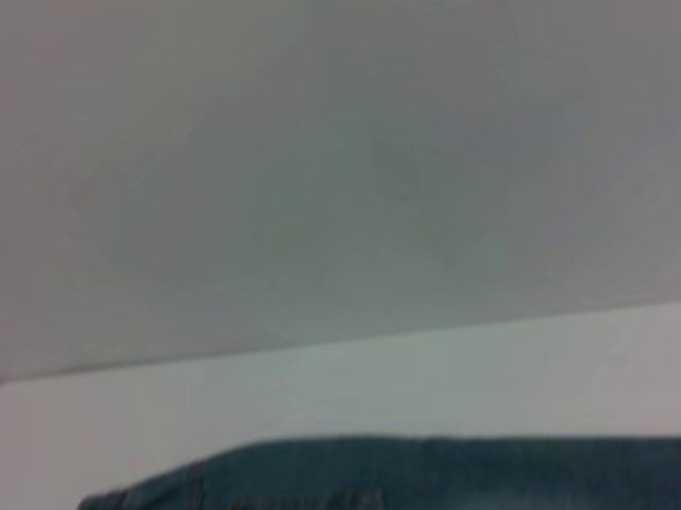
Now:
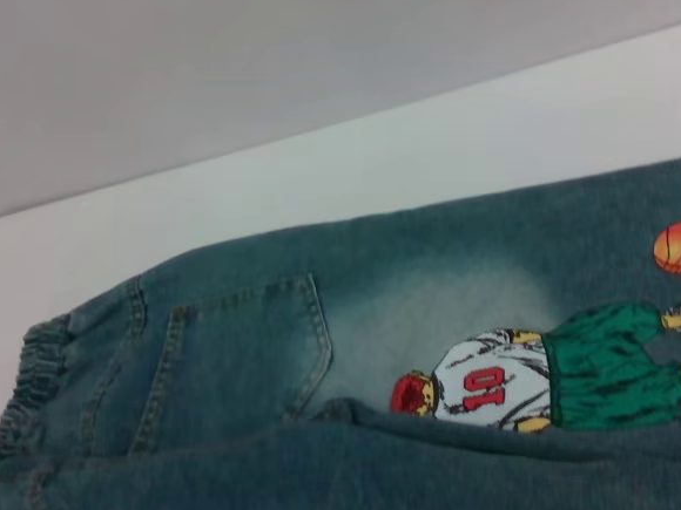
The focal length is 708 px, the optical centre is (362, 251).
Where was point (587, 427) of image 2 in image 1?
out of view
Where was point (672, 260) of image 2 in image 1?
out of view
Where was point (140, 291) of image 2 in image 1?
[200, 478]
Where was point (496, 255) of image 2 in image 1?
[578, 505]
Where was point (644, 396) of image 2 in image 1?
out of view
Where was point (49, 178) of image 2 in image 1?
[129, 345]
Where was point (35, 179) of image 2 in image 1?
[116, 345]
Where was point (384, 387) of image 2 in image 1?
out of view
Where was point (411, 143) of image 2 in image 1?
[491, 367]
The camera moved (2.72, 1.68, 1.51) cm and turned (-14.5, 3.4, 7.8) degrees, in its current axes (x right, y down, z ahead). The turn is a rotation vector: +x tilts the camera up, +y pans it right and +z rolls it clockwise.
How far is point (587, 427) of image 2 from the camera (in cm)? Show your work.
Match in image 1: out of view, so can't triangulate
Estimated depth ~ 29.4 cm
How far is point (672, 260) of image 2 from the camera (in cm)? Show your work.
Match in image 1: out of view, so can't triangulate
Estimated depth ~ 31.9 cm
